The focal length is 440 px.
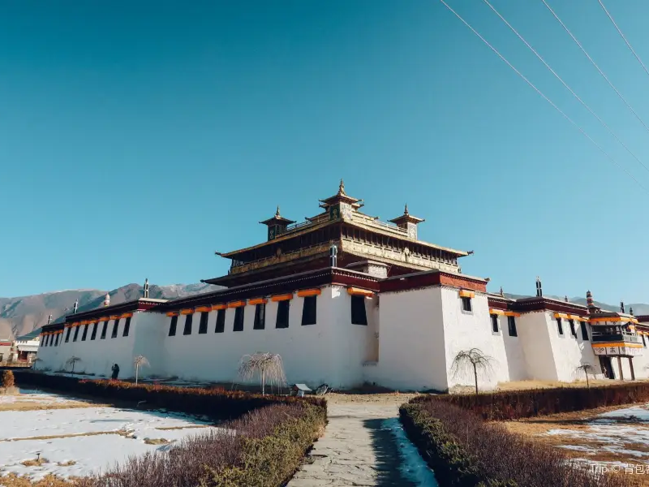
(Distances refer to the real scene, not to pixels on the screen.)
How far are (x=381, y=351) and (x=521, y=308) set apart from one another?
12.9 meters

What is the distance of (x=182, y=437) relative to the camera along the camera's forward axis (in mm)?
11276

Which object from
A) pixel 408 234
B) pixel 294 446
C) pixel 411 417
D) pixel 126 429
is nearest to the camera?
pixel 294 446

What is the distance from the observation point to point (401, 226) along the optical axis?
3985 cm

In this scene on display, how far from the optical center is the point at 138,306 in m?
32.2

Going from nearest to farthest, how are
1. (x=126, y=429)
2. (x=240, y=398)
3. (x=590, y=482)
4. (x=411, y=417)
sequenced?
(x=590, y=482) < (x=411, y=417) < (x=126, y=429) < (x=240, y=398)

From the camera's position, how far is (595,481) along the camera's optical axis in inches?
188

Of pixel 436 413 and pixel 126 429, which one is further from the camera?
pixel 126 429

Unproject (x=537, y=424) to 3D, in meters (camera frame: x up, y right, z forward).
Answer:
(-5.89, 6.91, 14.43)

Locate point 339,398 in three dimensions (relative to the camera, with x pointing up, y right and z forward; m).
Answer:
(-6.39, 0.61, 18.19)

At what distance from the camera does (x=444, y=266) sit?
3803 centimetres

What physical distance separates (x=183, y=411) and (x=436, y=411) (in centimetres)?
1042

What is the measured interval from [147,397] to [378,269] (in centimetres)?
1509

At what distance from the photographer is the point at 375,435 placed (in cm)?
1080

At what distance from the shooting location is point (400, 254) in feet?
114

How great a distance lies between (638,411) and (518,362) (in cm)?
892

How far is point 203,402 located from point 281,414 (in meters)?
7.26

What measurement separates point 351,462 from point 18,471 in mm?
6106

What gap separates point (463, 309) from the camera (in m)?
21.5

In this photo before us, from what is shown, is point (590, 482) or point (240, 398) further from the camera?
point (240, 398)

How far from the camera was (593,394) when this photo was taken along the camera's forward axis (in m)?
19.6

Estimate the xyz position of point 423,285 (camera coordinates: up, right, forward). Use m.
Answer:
(-2.02, 4.76, 21.26)

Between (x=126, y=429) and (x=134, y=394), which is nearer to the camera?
(x=126, y=429)
